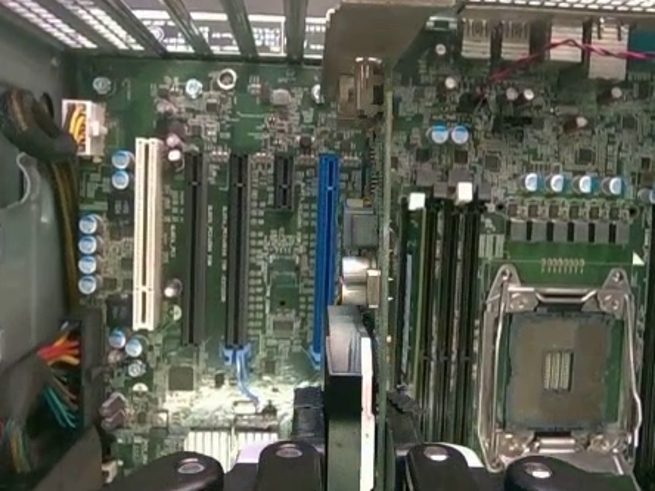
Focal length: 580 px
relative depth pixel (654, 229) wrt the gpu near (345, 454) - 150 mm
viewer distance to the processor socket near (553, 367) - 280 mm
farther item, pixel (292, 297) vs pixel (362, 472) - Pixel (292, 297)
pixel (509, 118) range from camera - 257 mm
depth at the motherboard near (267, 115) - 264 mm
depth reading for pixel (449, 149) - 270 mm
